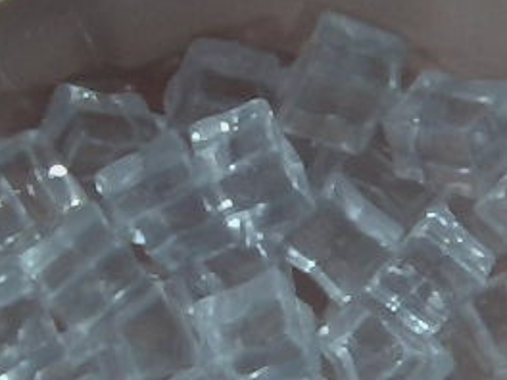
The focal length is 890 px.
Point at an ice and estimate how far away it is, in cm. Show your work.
Pixel: (342, 83)
Endpoints: (321, 144), (364, 23)
Apparent span = √((364 - 321)² + (144 - 23)²) = 128 px
Actual span ≈ 2.9 cm
Distance from the camera = focal length × actual span / apparent span = 890 × 2.9 / 128 = 20.2 cm
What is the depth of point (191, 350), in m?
0.208
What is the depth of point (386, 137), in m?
0.207
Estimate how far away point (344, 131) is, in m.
0.208
